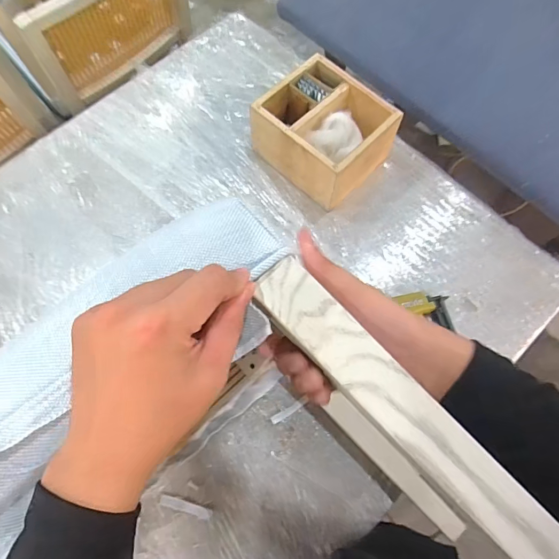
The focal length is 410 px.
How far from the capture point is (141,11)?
4.225ft

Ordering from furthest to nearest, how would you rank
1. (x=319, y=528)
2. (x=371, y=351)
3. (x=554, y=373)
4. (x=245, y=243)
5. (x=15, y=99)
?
(x=554, y=373) > (x=15, y=99) > (x=319, y=528) > (x=245, y=243) > (x=371, y=351)

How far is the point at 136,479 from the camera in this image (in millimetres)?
230

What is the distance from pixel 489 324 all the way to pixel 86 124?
936 mm

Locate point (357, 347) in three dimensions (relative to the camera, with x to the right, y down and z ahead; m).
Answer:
(0.053, 0.046, 0.277)

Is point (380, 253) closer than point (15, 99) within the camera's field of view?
Yes

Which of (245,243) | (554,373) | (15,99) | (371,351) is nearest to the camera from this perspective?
(371,351)

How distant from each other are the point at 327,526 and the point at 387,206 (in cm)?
59.3

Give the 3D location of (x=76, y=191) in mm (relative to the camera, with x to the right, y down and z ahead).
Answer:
(-424, -185, 860)

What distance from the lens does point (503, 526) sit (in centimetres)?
24.1

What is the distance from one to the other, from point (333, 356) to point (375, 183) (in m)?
0.650

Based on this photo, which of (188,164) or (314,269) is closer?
(314,269)

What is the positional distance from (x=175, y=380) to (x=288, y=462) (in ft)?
1.700

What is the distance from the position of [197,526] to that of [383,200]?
0.679m

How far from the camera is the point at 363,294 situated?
0.991 ft

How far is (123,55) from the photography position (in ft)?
3.828

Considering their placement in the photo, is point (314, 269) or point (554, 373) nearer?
point (314, 269)

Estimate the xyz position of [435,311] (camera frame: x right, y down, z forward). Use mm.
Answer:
(284, 58, 749)

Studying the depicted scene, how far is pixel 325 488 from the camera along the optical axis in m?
0.657

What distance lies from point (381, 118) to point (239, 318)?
26.52 inches

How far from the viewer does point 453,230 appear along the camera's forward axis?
0.831 meters

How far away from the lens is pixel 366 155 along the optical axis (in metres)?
0.760

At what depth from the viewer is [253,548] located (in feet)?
2.060
